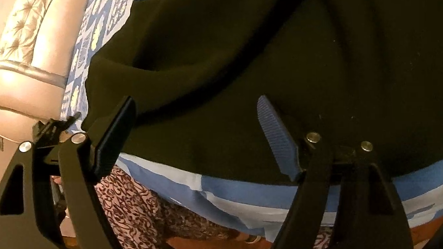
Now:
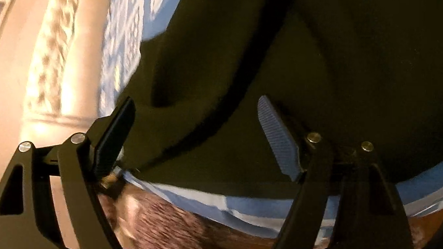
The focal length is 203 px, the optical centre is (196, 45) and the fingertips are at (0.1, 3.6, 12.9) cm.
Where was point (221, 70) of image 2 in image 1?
[226, 38]
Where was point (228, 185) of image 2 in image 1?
[206, 165]
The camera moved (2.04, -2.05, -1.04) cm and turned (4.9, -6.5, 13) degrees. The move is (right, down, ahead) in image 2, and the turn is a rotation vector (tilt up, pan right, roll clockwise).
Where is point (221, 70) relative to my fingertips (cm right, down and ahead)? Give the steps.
Same point in image 1: (226, 38)
Lens distortion: small
Corrected for the turn = (226, 38) rotated by (-4.9, 6.5, -13) degrees = (249, 46)
Disparity in x = 249 − 221 = 28 px
Pixels from centre = 249 − 196 = 53 px
Depth = (focal length × move right − pixels from centre × move ahead) / disparity = (203 × 2.04 − 53 × (-1.04)) / 28 = (414.12 − (-55.12)) / 28 = 469.24 / 28 = 16.8 cm
Right of the camera = (x − centre x) × depth / focal length = (221 − 196) × 16.8 / 203 = 2.1 cm
Down from the camera = (y − centre y) × depth / focal length = (70 − 45) × 16.8 / 203 = 2.1 cm
Offset = (right, down, depth) − fingertips = (2.1, 2.1, 16.8) − (0.1, 3.6, 12.9) = (2.0, -1.5, 3.9) cm
Would closing now pinch that exact spot? no
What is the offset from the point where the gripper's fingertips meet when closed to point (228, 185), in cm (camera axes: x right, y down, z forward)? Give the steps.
Same point in image 1: (206, 165)
Lens distortion: significant, but it mostly cancels in the depth
Corrected for the turn = (206, 165) rotated by (-4.9, 6.5, -13) degrees = (261, 184)
Disparity in x = 261 − 228 = 33 px
Pixels from centre = 261 − 196 = 65 px
Depth = (focal length × move right − pixels from centre × move ahead) / disparity = (203 × 2.04 − 65 × (-1.04)) / 33 = (414.12 − (-67.6)) / 33 = 481.72 / 33 = 14.6 cm
Right of the camera ≈ 2.8 cm
Down from the camera ≈ 12.4 cm
Offset = (right, down, depth) − fingertips = (2.8, 12.4, 14.6) − (0.1, 3.6, 12.9) = (2.7, 8.8, 1.7) cm
Would closing now pinch that exact spot? no
